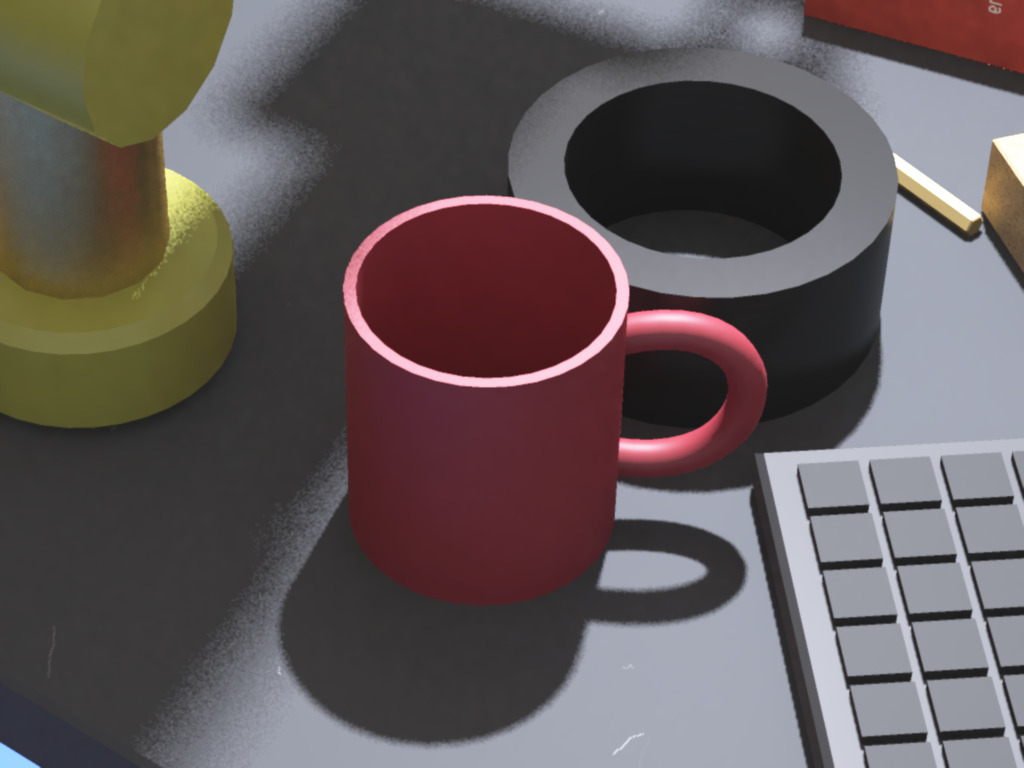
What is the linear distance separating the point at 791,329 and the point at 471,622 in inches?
4.64

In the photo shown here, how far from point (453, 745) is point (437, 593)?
4.8cm

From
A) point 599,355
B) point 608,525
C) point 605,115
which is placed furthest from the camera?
point 605,115

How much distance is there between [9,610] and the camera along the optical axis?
0.778 m

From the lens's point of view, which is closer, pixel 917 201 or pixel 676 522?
pixel 676 522

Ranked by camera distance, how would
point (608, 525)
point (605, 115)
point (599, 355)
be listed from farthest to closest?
point (605, 115) → point (608, 525) → point (599, 355)

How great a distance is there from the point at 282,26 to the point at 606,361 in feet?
0.836

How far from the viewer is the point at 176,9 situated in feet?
2.489

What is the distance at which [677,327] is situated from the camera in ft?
2.491

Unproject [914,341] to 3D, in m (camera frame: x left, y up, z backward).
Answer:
(-0.113, 0.012, -0.857)

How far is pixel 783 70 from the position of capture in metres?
0.867

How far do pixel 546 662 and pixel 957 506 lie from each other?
0.115m

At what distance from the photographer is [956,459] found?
800 mm

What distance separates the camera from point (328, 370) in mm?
844

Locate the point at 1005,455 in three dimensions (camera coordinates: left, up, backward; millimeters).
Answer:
(-130, -19, -805)

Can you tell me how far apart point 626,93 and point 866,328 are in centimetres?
9.5

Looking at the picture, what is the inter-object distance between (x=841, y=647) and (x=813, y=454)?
2.75 inches

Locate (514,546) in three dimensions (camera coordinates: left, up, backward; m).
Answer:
(-0.001, -0.041, -0.768)

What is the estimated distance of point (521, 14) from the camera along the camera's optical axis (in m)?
0.963

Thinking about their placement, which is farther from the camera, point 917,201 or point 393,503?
point 917,201

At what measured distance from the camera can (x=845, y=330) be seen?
32.59 inches

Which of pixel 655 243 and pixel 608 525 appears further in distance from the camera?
pixel 655 243

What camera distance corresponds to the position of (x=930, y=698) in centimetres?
74.2
